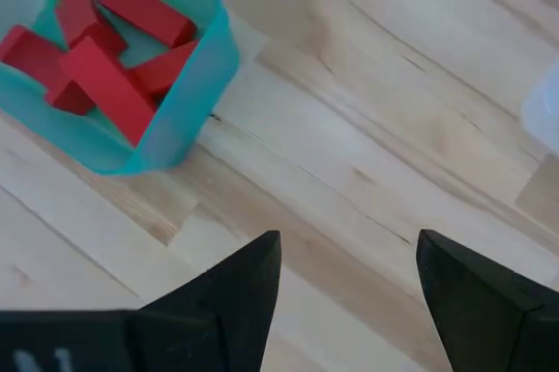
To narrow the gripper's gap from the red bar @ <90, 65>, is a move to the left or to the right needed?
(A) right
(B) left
(B) left
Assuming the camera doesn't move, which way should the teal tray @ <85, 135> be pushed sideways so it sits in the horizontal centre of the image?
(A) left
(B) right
(B) right
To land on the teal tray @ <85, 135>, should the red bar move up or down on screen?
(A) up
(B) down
(B) down
